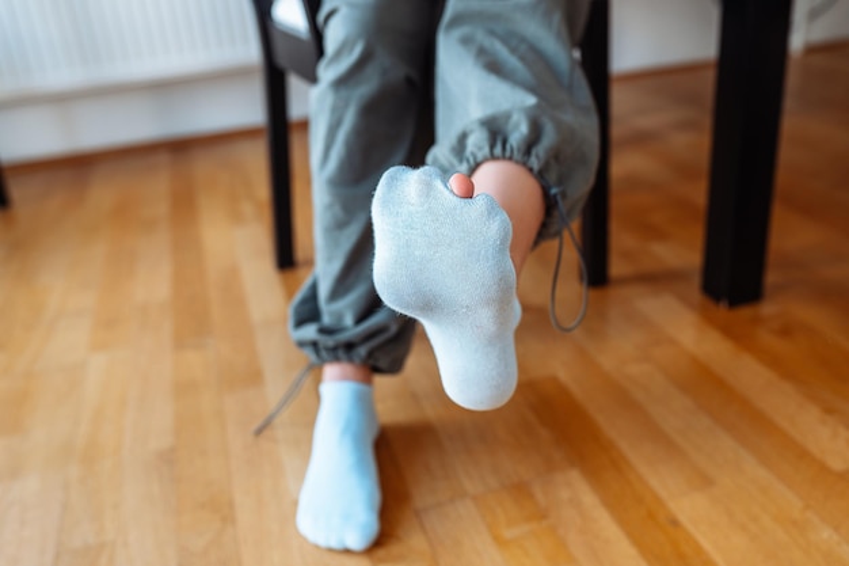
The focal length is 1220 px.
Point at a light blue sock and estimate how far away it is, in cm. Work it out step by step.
Position in the image: (450, 278)
Endpoints: (404, 167), (499, 403)
Size in pixels = sqrt((499 - 404)^2 + (403 - 167)^2) = 254 px
Physical size: about 22.0 cm
Distance = focal length * physical size / size in pixels = 1220 * 22.0 / 254 = 105.7 cm
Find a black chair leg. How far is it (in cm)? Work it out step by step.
Position in the image: (280, 167)
Endpoints: (274, 68), (285, 268)
Size in pixels = sqrt((285 - 274)^2 + (268 - 68)^2) = 200 px
Physical size: about 30.0 cm
Distance = focal length * physical size / size in pixels = 1220 * 30.0 / 200 = 183.0 cm
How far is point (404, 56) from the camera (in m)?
1.364
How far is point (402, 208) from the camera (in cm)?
104.6
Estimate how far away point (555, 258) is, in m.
1.828
